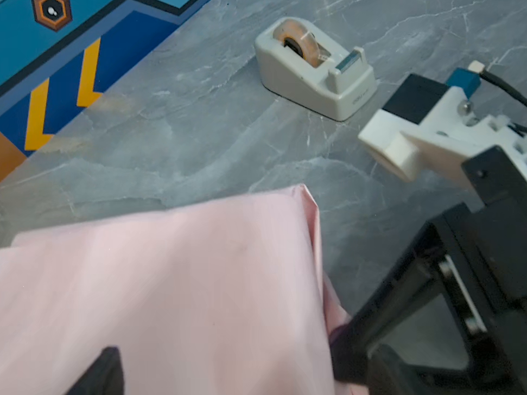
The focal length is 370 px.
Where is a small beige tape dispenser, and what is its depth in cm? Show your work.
Position in the image: (320, 74)
Edges: (255, 39), (370, 97)
Apparent size = √((370 − 255)² + (97 − 39)²) = 129 px
Physical size ≈ 12.1 cm
Depth = focal length × physical size / apparent size = 370 × 12.1 / 129 = 34.7 cm
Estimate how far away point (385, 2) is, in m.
0.42
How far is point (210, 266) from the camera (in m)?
0.18
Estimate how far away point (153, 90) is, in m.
0.46
